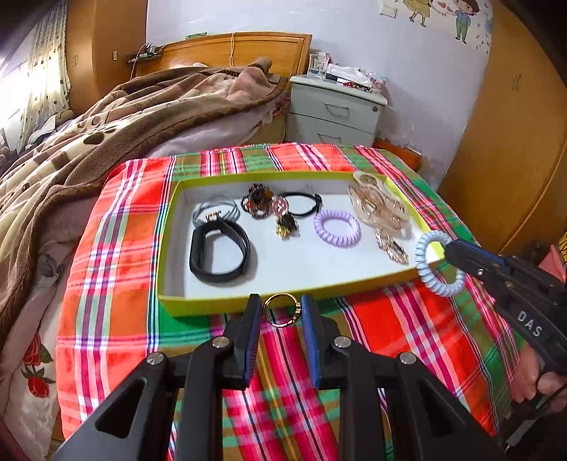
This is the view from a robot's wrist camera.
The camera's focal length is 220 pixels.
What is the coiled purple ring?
It is a spiral hair tie.
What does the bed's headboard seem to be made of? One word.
Wood
I'd like to know which is nearer the camera: the grey nightstand at (x=335, y=110) or the yellow-rimmed tray at (x=198, y=305). Tell me briefly.
It looks like the yellow-rimmed tray is nearer.
Guess how far the spot at (x=198, y=291) is from the lens. Use mm. Tell me briefly.
About 172 mm.
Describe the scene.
A shallow white container with hair ties, bands and small trinkets sits on a bright plaid cloth in a bedroom. Black gripper arms reach in from the bottom, and another black gripper on the right holds a coiled band. A bed with a brown blanket and a set of drawers are in the background.
